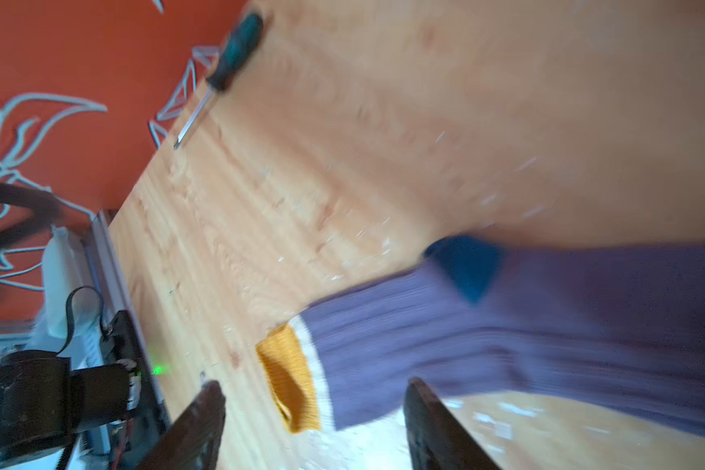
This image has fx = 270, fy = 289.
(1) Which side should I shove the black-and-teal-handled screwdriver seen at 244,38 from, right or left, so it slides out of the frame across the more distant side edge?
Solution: left
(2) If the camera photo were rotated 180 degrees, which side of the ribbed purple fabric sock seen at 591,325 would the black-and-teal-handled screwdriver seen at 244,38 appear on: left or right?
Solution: right
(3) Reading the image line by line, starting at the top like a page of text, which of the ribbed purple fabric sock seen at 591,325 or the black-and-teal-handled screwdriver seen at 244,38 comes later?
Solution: the ribbed purple fabric sock
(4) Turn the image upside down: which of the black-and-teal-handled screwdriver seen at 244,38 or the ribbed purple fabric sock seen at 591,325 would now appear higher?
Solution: the ribbed purple fabric sock
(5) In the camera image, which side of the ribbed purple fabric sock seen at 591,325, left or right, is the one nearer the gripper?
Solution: left
